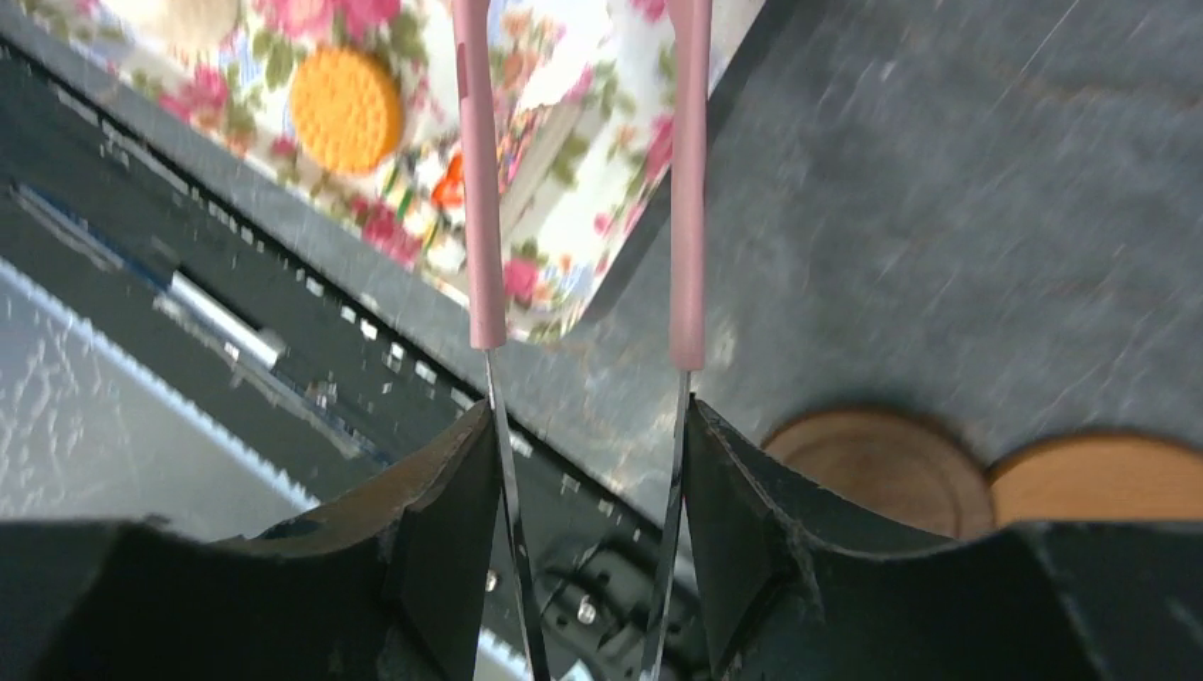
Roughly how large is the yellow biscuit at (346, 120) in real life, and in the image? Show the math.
Real size ≈ 4.5 cm
Edges: (346, 48), (346, 172)
Apparent size = 172 - 48 = 124 px
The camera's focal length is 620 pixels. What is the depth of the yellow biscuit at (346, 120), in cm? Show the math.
Distance = focal length * real size / apparent size = 620 * 4.5 / 124 = 22.5 cm
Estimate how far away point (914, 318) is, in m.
0.215
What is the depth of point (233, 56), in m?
0.256
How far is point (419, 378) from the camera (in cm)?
28.8
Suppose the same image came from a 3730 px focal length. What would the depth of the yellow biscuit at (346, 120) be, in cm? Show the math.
Distance = focal length * real size / apparent size = 3730 * 4.5 / 124 = 135.4 cm
